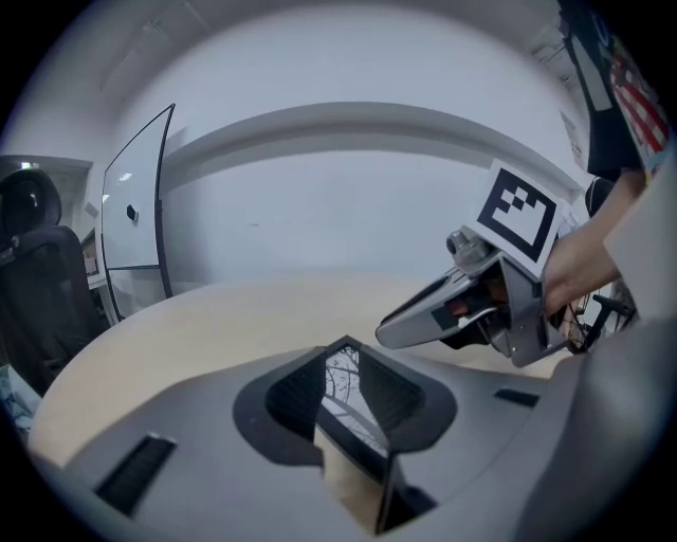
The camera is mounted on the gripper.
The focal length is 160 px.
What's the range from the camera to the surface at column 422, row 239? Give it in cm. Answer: About 71.6cm.
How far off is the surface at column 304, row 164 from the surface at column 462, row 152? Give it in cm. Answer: Just about 82.0cm.
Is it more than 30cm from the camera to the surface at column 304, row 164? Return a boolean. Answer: True
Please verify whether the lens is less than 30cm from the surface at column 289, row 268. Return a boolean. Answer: False
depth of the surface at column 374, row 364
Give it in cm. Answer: It's roughly 9.2cm from the lens.
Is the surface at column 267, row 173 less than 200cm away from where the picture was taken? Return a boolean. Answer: True
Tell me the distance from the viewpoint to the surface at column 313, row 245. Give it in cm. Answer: Approximately 77.7cm.
